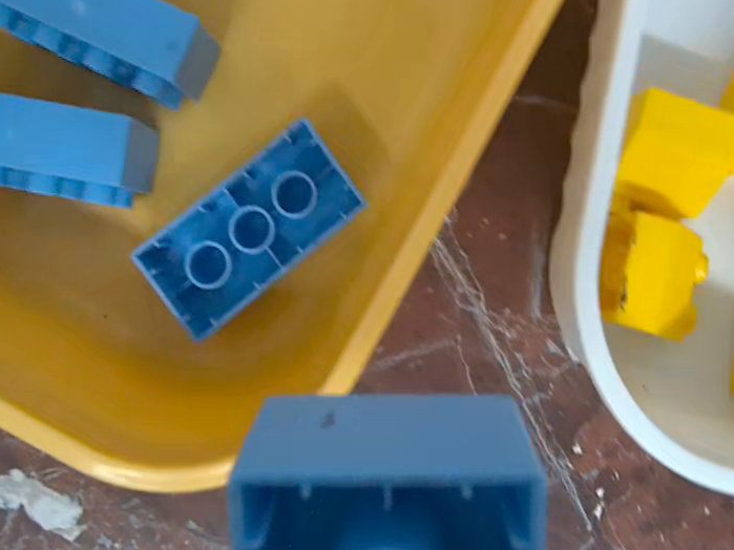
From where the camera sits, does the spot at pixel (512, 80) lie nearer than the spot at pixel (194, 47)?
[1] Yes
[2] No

1

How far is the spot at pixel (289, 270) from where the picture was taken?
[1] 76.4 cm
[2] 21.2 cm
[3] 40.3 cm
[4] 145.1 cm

2

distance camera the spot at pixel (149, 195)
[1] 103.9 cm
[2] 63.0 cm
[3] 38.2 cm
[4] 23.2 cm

4

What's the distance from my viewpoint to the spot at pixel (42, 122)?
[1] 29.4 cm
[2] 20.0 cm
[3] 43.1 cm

2

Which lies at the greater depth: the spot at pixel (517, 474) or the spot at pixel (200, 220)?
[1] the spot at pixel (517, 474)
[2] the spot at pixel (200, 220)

2

